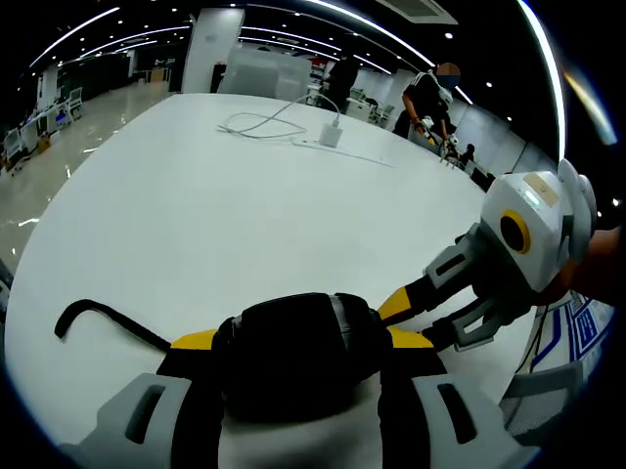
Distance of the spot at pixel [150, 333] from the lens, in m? The camera is 0.10 m from the spot at pixel [150, 333].
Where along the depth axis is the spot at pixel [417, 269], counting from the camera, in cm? Roughly 25 cm.
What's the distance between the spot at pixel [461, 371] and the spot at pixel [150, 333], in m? Roughly 0.31 m in a straight line.
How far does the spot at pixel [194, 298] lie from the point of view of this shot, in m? 0.14 m, roughly.
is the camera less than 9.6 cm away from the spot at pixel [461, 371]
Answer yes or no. no
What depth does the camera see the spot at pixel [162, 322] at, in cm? That's 12 cm.
